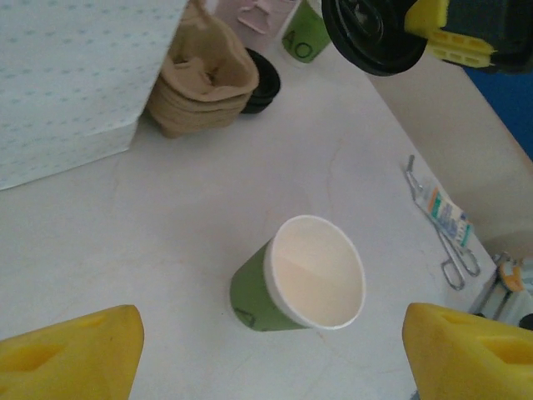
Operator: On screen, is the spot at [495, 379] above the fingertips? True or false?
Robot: False.
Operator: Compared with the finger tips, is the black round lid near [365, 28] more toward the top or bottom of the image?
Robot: Top.
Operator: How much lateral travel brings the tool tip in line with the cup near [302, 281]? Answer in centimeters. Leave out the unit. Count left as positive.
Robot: -2.8
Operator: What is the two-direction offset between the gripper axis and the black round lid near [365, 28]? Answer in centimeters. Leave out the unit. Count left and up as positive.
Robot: (-6.8, 8.1)
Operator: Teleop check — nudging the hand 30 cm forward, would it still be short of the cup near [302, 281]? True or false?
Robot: False.
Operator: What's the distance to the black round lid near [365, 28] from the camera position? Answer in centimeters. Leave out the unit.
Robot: 23.5
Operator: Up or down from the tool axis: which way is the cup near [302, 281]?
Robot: down
